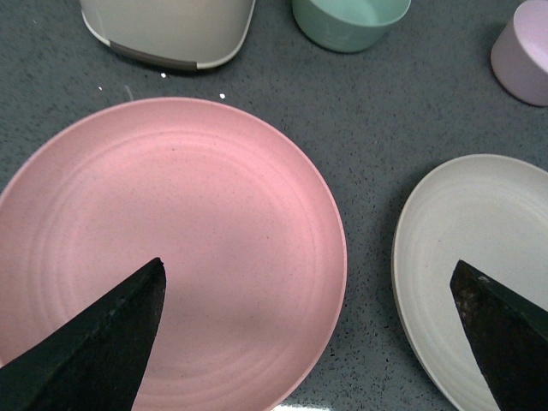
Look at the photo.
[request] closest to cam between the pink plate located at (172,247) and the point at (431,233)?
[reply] the pink plate located at (172,247)
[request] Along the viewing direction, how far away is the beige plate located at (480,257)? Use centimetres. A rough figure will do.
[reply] about 28 centimeters
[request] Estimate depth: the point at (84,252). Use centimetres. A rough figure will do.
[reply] about 23 centimeters
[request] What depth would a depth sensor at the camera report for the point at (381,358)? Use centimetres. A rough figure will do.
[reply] about 24 centimeters
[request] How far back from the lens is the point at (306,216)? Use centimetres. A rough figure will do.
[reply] about 26 centimeters
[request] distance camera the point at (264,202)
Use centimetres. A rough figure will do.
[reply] about 27 centimeters
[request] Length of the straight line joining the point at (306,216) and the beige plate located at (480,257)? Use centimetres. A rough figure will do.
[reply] about 15 centimeters
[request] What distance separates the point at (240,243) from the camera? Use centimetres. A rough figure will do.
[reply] about 25 centimeters
